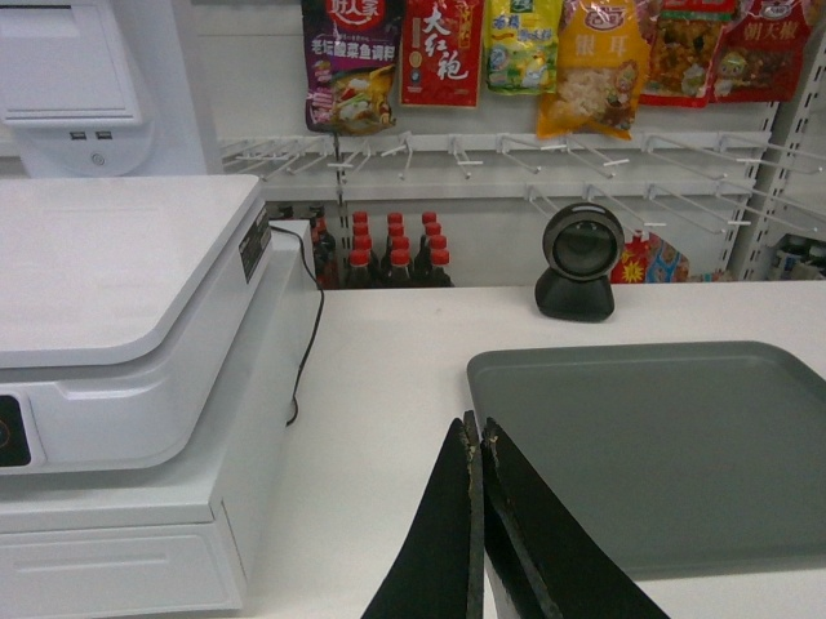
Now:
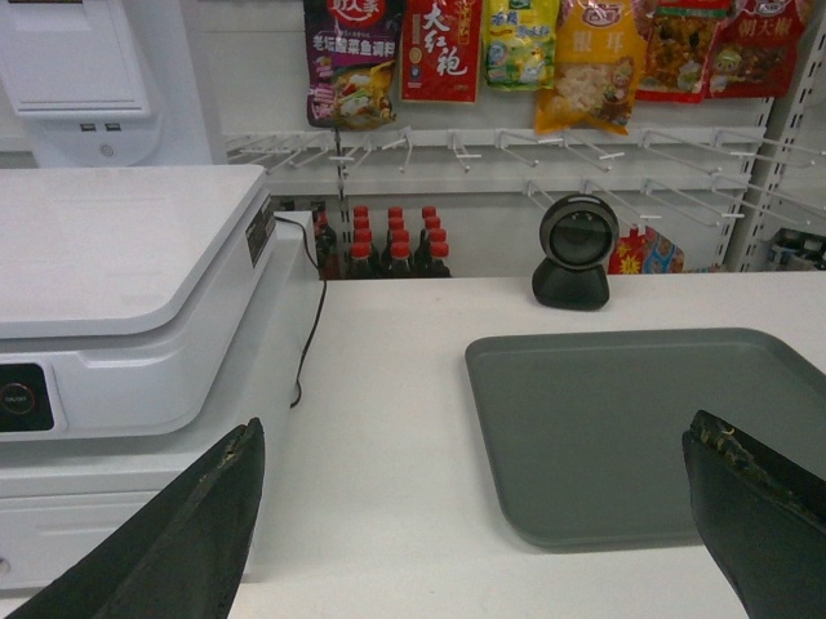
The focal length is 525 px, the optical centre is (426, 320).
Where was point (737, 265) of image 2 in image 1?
[741, 270]
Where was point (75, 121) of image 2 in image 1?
[64, 130]
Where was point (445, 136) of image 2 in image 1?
[446, 140]
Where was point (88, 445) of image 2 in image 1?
[70, 477]
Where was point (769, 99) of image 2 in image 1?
[774, 104]
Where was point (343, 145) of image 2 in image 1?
[343, 150]
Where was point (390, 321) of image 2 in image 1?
[389, 333]
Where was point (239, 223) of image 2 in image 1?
[232, 239]
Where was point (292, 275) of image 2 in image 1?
[288, 288]
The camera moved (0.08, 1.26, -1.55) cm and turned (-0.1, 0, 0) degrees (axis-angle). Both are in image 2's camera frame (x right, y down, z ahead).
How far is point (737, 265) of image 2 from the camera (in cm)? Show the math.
Match in image 1: (741, 270)
Lens distortion: small
Without the rotation = (741, 270) rotated by (0.1, 0, 0) degrees = (741, 269)
Shift in x = 741 - 737 = 4 px, too small to triangulate
Depth ~ 125.5 cm
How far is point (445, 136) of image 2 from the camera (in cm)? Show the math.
Match in image 1: (446, 140)
Lens distortion: small
Without the rotation = (446, 140) rotated by (0.1, 0, 0) degrees = (446, 139)
Shift in y = 139 - 136 = 3 px, too small to triangulate
Depth ~ 103.3 cm
